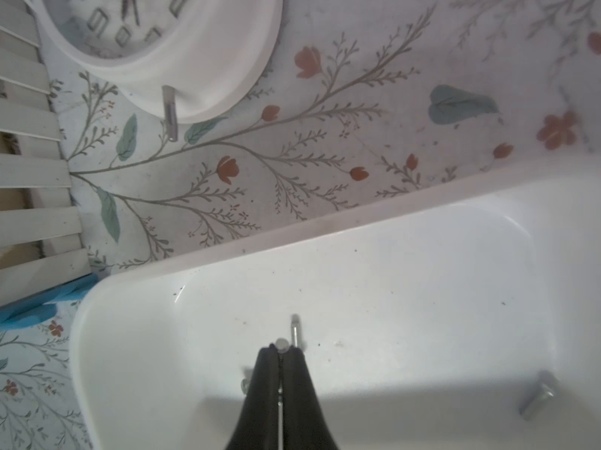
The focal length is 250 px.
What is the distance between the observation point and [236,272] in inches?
6.46

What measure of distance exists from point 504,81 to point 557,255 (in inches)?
3.35

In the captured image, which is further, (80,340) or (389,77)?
(389,77)

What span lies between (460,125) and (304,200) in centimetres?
8.9

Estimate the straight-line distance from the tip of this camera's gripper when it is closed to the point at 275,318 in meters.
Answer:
0.070

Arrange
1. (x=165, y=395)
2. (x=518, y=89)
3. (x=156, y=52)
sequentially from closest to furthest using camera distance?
1. (x=156, y=52)
2. (x=518, y=89)
3. (x=165, y=395)

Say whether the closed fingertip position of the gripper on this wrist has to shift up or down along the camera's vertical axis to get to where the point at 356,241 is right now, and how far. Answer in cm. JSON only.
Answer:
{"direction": "up", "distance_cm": 4.0}

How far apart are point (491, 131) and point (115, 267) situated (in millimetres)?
254

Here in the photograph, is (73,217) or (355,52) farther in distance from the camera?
(73,217)

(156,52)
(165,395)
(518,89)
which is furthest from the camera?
(165,395)

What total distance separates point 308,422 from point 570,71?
0.179m

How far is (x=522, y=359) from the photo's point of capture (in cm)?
14.7

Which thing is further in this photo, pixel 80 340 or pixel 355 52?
pixel 355 52

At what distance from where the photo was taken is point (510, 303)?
0.144 meters

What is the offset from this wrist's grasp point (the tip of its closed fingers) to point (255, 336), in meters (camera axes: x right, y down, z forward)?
(-0.023, 0.021, 0.073)

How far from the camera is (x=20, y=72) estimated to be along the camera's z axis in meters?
0.150

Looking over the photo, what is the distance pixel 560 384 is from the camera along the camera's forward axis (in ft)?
0.482

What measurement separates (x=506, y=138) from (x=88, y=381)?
0.237 meters

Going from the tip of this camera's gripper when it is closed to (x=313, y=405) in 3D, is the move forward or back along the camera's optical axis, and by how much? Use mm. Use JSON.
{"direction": "back", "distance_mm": 27}

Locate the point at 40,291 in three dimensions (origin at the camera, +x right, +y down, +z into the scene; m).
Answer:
(-0.164, 0.039, 0.146)

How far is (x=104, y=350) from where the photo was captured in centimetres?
12.3

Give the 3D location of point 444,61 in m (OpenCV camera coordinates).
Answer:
(0.072, -0.078, 0.134)

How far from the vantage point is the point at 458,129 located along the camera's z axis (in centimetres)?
13.7

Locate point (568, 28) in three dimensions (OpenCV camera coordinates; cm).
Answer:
(12.3, -8.5, 12.5)

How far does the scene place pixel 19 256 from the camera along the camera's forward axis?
0.467 ft

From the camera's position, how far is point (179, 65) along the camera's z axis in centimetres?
10.5

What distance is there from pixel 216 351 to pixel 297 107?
0.531ft
